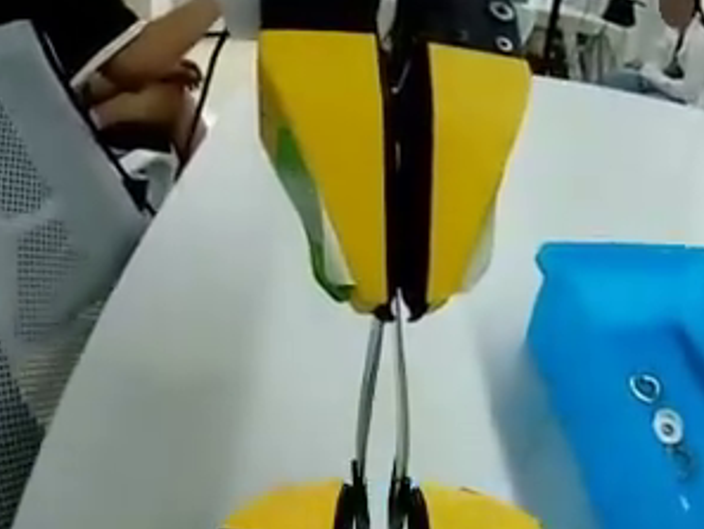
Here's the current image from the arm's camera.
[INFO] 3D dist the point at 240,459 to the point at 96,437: 6.3 cm
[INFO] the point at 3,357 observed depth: 20.3 cm
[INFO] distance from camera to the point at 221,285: 26.6 cm
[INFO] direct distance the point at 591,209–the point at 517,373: 20.0 cm
